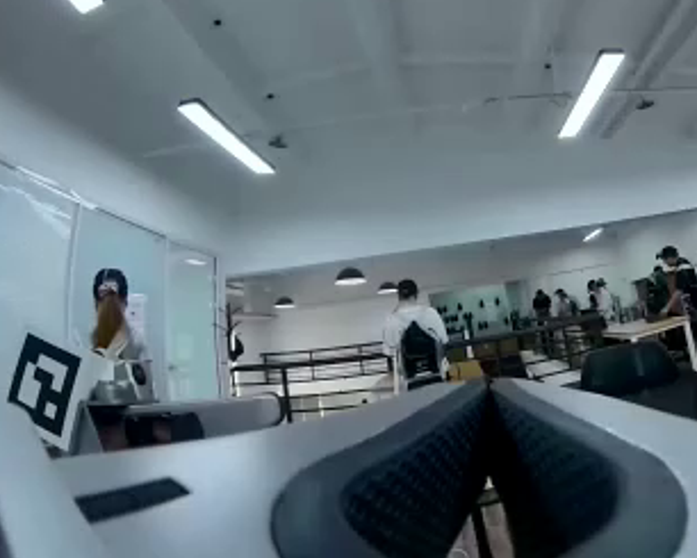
(1) Depth reading at the spot at pixel column 226, row 135, in feet? A rough figure will do. Leave out the unit.
Solution: 11
(2) What's the distance to the spot at pixel column 522, row 110 from the camera position, in feet? A rough figure will do. Leave out the unit.
Solution: 13
(3) Give me the depth of the spot at pixel column 547, row 183. In feet, please. A rough figure will do. Leave out the unit.
Solution: 14
(4) Estimate the distance from the camera to the spot at pixel column 226, row 224. In feet, please. A rough figure will do. Leave out the unit.
Solution: 19
(5) What distance is the spot at pixel column 484, row 124 from the camera at, in feet? A rough figure will do. Leave out the unit.
Solution: 15
(6) For this image, is the spot at pixel column 288, row 92 less than 11 ft away from the camera?
Solution: no
